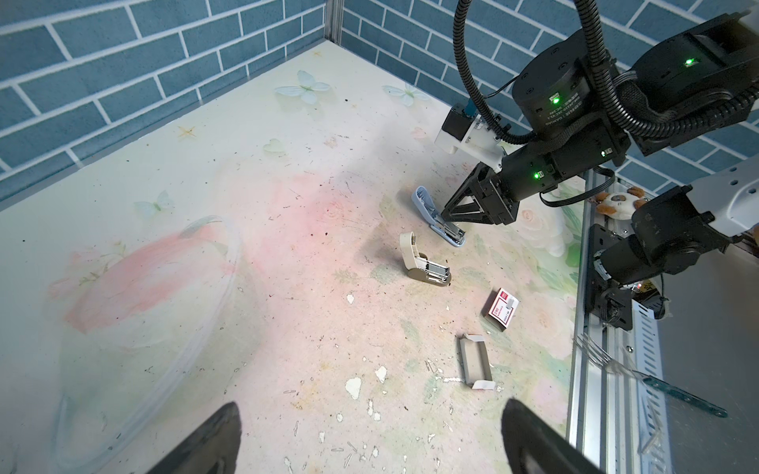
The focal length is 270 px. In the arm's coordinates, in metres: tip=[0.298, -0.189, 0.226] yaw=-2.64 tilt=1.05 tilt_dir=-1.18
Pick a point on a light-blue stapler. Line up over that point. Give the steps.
Light-blue stapler: pixel (427, 200)
Spot straight below the gripper: (327, 433)
Gap right in the image ≈ 0.143 m
Gap up in the image ≈ 0.312 m
Image right, in the arm's axes = (cos(yaw), sin(yaw)) = (cos(-2.64), sin(-2.64)) = (-0.877, -0.481)
Image up, in the arm's axes = (-sin(yaw), cos(yaw)) = (0.481, -0.877)
Move = gap right * image right + gap up * image up = 0.143 * (-0.877, -0.481) + 0.312 * (0.481, -0.877) = (0.025, -0.342) m
New position = tip + move = (0.298, -0.189) + (0.025, -0.342) = (0.323, -0.531) m
Distance to move = sqrt(0.025^2 + (-0.342)^2) = 0.343 m
Lined up to begin with (within 0.02 m)? 0.343 >= 0.02, so no
